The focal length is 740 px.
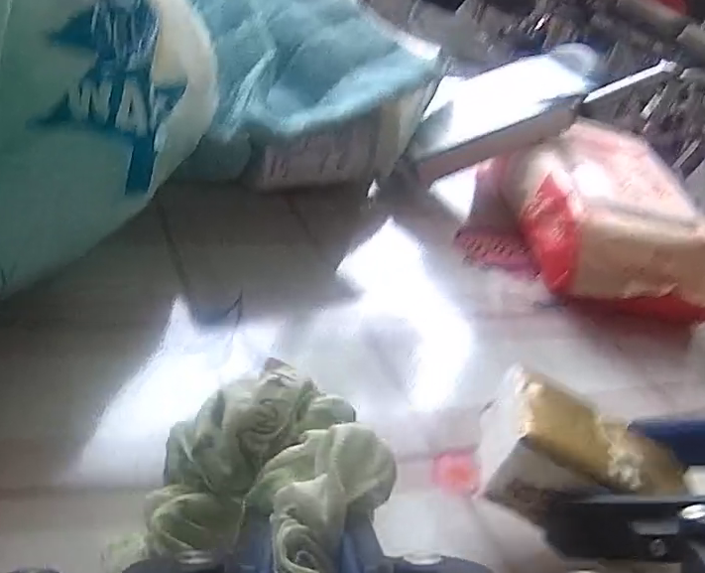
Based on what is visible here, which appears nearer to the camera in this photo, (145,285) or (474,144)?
(145,285)

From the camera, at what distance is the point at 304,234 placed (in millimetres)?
358

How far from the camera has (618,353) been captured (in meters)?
0.364

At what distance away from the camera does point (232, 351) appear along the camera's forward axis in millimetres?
276

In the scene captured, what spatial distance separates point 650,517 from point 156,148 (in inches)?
7.82

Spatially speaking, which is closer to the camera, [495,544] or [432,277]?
[495,544]

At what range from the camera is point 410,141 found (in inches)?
17.20

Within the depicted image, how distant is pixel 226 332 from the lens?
0.931 ft

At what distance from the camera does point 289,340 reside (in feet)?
0.953

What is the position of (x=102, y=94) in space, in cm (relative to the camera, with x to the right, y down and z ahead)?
(-7.8, -6.2, 21.9)

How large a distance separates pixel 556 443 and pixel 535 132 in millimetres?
273

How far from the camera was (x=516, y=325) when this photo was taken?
0.356m

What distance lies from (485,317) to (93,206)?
19.4 cm

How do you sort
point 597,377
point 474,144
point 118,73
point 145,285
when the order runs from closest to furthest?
point 118,73, point 145,285, point 597,377, point 474,144

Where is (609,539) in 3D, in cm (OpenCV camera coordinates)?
(7.5, 7.1, 19.5)

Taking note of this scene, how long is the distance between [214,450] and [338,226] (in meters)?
0.245

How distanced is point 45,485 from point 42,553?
24 millimetres

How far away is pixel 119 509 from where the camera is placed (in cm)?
21.0

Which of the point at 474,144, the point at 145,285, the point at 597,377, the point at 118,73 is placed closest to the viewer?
the point at 118,73

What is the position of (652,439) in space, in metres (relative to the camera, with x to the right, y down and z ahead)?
(0.103, 0.050, 0.233)

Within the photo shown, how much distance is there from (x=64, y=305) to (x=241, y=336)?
0.230 ft

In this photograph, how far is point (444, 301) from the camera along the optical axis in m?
0.351

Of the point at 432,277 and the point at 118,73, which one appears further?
the point at 432,277
